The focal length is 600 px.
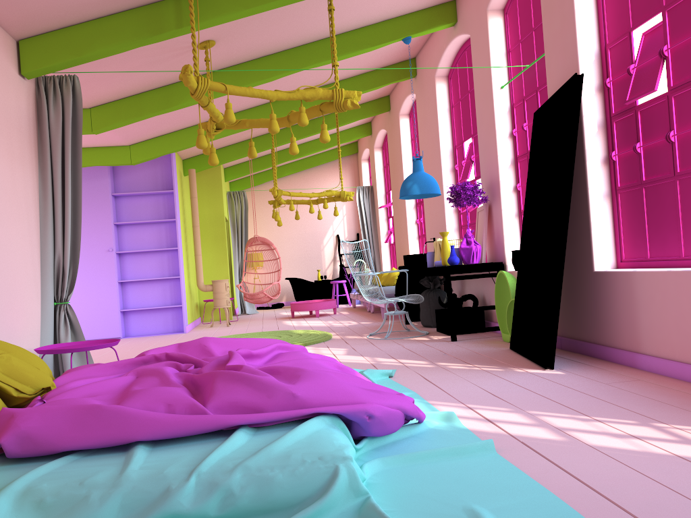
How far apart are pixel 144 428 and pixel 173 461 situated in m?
0.22

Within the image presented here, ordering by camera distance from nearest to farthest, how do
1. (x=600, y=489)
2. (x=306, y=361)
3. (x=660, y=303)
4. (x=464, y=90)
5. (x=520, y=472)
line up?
1. (x=600, y=489)
2. (x=520, y=472)
3. (x=306, y=361)
4. (x=660, y=303)
5. (x=464, y=90)

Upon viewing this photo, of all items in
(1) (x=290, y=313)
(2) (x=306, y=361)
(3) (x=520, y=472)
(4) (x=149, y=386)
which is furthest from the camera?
(1) (x=290, y=313)

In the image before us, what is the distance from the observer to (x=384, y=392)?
292 cm

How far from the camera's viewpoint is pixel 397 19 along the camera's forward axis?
7393 mm

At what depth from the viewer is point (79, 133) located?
207 inches

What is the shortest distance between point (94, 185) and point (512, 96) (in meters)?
6.61

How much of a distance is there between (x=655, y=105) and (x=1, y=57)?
4.87m

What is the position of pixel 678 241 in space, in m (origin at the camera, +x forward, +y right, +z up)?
(4.12, 2.29, 0.17)

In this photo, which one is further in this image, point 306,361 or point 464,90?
point 464,90

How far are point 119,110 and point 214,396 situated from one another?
17.7ft

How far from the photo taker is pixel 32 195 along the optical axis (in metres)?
5.00

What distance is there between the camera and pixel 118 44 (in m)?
5.01

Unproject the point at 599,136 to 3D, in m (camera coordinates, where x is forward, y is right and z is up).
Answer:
(4.82, 2.05, 1.04)

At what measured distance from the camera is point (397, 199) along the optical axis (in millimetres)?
11527

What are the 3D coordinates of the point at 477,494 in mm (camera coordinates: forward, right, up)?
(2221, 490, -850)

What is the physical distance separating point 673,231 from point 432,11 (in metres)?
4.57

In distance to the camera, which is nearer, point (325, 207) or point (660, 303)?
point (660, 303)

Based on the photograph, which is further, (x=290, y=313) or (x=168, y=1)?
(x=290, y=313)

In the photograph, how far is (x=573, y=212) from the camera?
505 centimetres

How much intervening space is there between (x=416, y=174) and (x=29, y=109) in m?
4.22

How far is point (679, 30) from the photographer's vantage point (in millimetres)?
3953

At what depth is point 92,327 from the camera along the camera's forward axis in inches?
376
